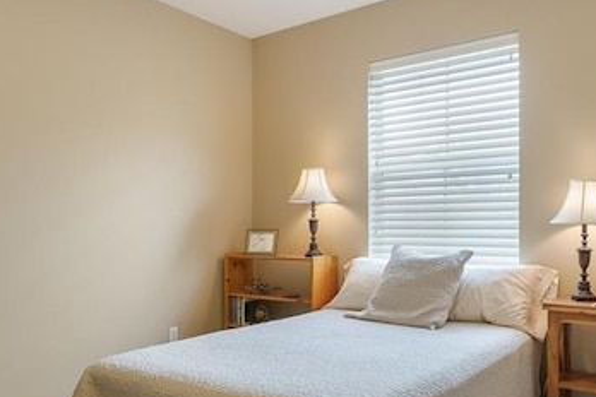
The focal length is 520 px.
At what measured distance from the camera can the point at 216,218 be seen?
4.10 meters

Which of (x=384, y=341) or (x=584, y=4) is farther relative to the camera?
(x=584, y=4)

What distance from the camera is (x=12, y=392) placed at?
2957 mm

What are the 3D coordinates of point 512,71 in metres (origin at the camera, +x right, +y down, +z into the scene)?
(1.30, -0.76, 3.07)

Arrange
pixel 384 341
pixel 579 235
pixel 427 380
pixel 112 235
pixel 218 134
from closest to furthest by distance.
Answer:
1. pixel 427 380
2. pixel 384 341
3. pixel 579 235
4. pixel 112 235
5. pixel 218 134

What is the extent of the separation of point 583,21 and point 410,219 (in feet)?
5.09

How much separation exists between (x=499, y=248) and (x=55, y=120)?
2.76 m

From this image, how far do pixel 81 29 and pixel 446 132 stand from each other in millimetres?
2358

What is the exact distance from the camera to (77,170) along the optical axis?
10.8ft

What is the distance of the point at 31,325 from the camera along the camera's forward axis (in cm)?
306

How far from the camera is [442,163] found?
11.0 feet

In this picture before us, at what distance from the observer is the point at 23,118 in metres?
3.09

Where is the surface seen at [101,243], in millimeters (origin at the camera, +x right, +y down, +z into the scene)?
(-1224, 300, 3395)

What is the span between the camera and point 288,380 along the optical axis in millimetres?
1662

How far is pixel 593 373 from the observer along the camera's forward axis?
2555mm

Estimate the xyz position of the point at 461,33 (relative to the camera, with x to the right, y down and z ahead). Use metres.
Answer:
(1.05, -1.04, 3.28)

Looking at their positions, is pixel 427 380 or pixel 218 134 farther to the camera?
pixel 218 134

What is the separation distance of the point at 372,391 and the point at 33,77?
2663 mm

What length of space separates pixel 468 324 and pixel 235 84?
8.84 feet

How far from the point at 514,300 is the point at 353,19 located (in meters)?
2.31

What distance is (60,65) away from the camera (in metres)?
3.28

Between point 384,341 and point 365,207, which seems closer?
point 384,341

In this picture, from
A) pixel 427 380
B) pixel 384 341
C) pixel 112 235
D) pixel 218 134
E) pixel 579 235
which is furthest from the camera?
pixel 218 134
